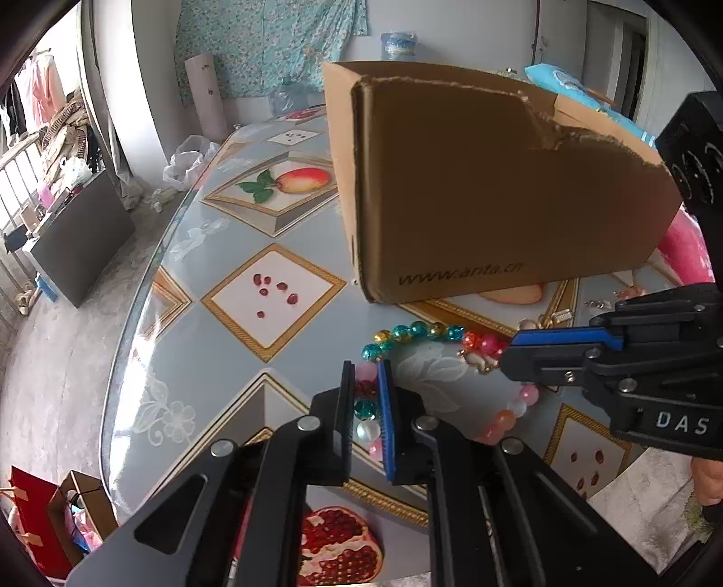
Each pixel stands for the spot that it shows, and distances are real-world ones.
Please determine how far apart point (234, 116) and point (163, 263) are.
206.5 cm

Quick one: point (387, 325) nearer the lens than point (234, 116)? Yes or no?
yes

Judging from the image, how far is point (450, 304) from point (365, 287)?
5.2 cm

